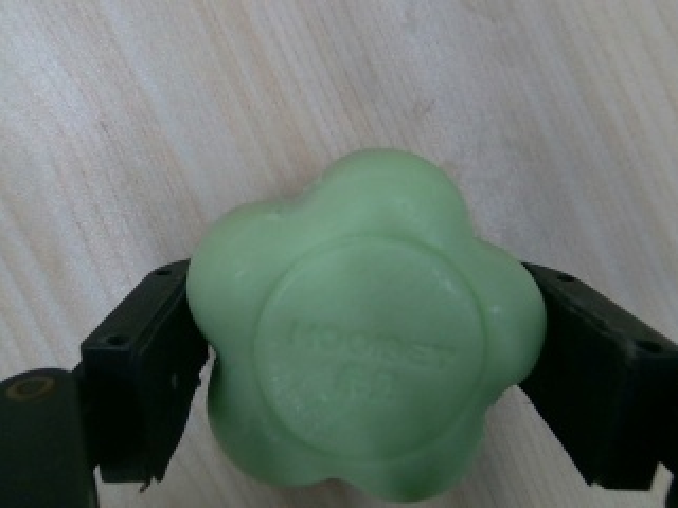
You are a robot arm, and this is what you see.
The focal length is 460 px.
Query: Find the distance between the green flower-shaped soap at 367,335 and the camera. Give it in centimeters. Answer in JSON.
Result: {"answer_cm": 6.3}
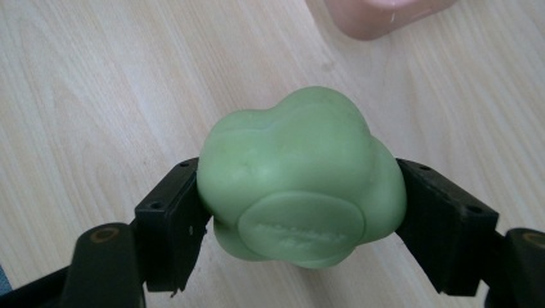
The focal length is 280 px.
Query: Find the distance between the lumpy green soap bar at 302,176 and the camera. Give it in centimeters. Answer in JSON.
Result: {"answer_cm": 6.6}
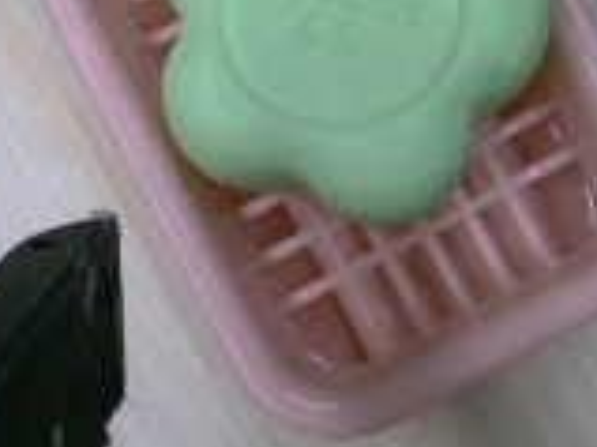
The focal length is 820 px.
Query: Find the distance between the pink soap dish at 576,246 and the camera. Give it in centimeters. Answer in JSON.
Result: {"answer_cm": 15.1}
